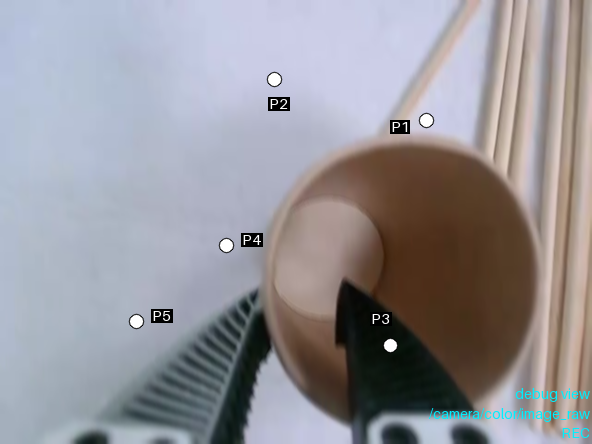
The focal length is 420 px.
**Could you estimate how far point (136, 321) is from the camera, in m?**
0.208

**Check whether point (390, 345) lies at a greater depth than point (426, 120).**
No.

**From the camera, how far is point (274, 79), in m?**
0.201

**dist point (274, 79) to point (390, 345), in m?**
0.141

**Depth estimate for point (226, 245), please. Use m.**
0.202

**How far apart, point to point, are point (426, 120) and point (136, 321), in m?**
0.169

